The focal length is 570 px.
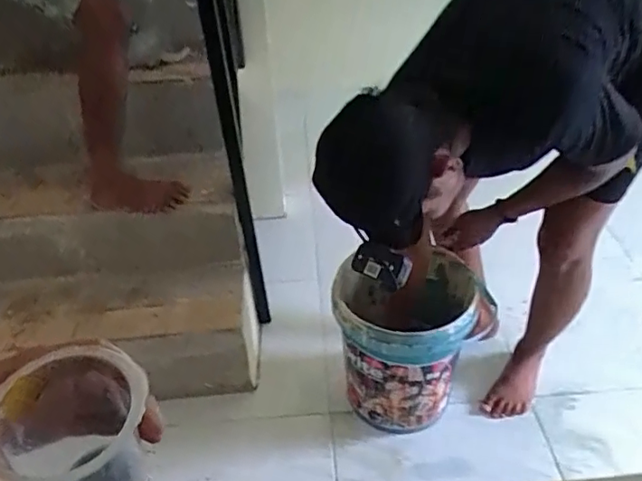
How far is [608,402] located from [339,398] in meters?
0.66

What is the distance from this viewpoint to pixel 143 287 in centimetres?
147.3

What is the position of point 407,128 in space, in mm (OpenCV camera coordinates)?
(110, -142, 725)

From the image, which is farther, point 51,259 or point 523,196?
point 51,259

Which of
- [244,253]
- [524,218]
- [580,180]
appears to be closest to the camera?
[580,180]

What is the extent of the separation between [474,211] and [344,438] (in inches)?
24.70

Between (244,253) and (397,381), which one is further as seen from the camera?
(244,253)

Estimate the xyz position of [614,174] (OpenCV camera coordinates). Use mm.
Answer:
(509, -115, 990)

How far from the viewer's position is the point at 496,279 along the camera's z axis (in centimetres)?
143.6

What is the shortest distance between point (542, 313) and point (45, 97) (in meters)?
1.26

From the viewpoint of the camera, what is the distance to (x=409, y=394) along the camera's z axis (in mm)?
1255

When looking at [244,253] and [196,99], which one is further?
[244,253]

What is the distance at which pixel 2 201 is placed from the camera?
55.57 inches

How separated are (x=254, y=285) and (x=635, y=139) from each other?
39.47 inches

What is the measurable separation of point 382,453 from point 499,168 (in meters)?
0.70

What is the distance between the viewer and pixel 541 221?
3.831 ft

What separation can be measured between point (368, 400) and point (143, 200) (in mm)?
714

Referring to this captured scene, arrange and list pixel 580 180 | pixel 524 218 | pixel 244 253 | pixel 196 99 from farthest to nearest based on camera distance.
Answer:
pixel 244 253 > pixel 196 99 > pixel 524 218 > pixel 580 180

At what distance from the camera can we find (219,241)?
1.41 m

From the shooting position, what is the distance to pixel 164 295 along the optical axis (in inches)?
57.04

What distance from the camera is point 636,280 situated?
5.516ft

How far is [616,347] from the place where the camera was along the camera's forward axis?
5.438 feet

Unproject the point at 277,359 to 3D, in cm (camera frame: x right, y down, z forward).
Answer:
(-11.9, 32.2, 154.7)
